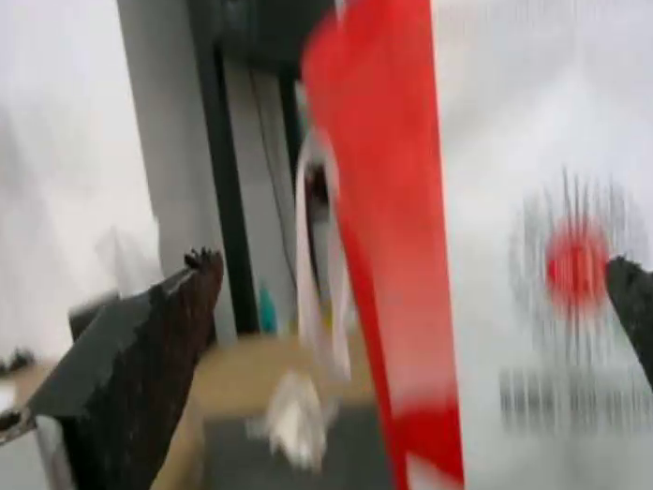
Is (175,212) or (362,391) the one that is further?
(175,212)

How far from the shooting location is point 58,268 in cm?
97.7

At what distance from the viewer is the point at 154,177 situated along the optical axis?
0.947m

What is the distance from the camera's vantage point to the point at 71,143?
36.57 inches

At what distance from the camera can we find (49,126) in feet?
3.062

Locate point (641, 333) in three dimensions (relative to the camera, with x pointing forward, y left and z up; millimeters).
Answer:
(98, -74, -15)

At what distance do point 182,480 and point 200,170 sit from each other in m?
0.713

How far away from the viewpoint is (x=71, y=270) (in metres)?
0.971

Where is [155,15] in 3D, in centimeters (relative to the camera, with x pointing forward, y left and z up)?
(97.0, 34.3, 34.8)

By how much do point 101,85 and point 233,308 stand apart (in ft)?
1.402

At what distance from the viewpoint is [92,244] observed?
3.125 feet

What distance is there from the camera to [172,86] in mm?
1011

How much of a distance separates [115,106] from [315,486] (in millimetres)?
704

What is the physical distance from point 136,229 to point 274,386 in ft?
1.182

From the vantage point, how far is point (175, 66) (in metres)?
1.024

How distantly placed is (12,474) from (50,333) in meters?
1.083

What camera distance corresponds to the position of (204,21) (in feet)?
3.104

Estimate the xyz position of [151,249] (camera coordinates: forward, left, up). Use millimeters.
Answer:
(845, 308, -7)

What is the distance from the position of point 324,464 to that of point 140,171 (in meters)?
0.634
